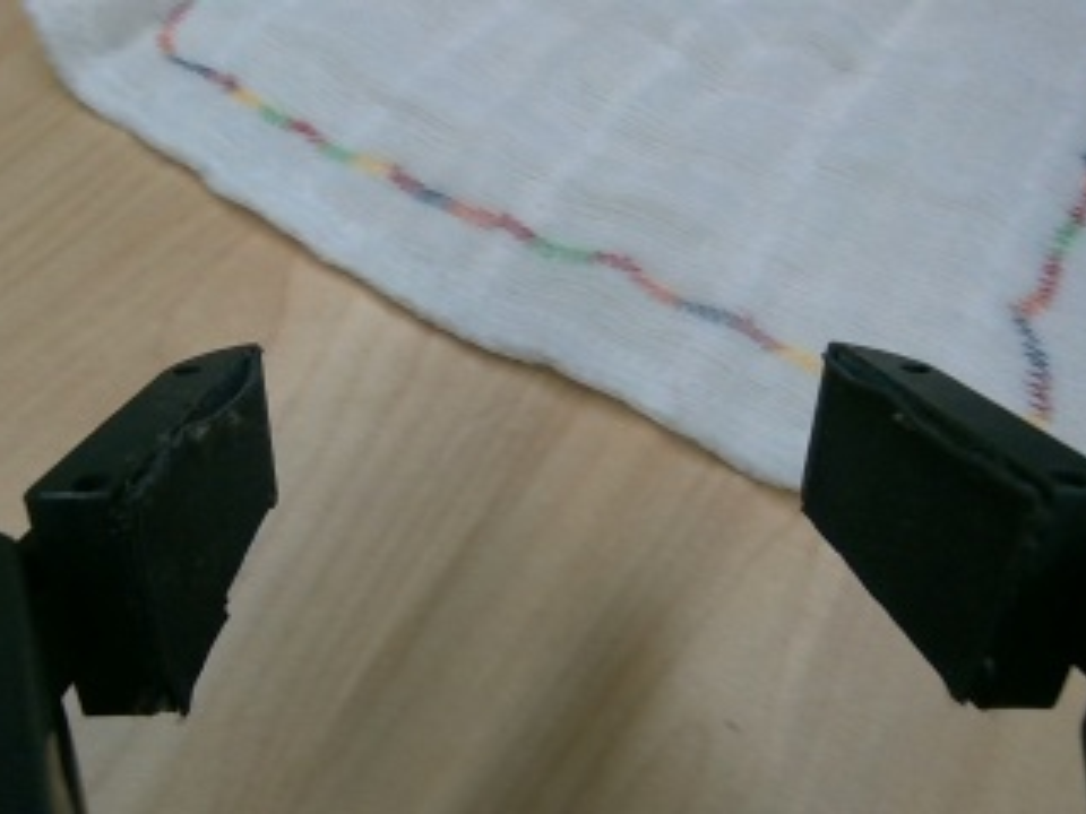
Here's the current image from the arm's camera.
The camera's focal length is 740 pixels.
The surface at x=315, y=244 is 0.0 cm above the table.
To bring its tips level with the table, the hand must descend 4.2 cm.
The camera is 13.5 cm above the table.
